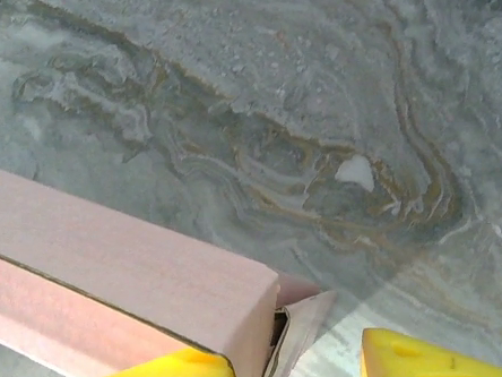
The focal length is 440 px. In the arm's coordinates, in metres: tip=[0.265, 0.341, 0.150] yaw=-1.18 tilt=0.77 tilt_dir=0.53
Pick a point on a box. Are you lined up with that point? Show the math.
Box: at (93, 290)
Where the gripper would land if it went straight down: (344, 340)
Error right in the picture ≈ -0.038 m
Error up in the picture ≈ 0.012 m
Picture right, in the arm's axes = (cos(yaw), sin(yaw)) = (cos(-1.18), sin(-1.18)) = (0.381, -0.925)
Picture up, in the arm's axes = (-sin(yaw), cos(yaw)) = (0.925, 0.381)
Move = error right · picture right + error up · picture up = -0.038 · (0.381, -0.925) + 0.012 · (0.925, 0.381) = (-0.003, 0.040) m
Target = tip + move = (0.265, 0.341) + (-0.003, 0.040) = (0.262, 0.381) m
Distance to move = √((-0.003)² + 0.040²) = 0.040 m
Lined up (within 0.02 m)? 0.040 ≥ 0.02, so no
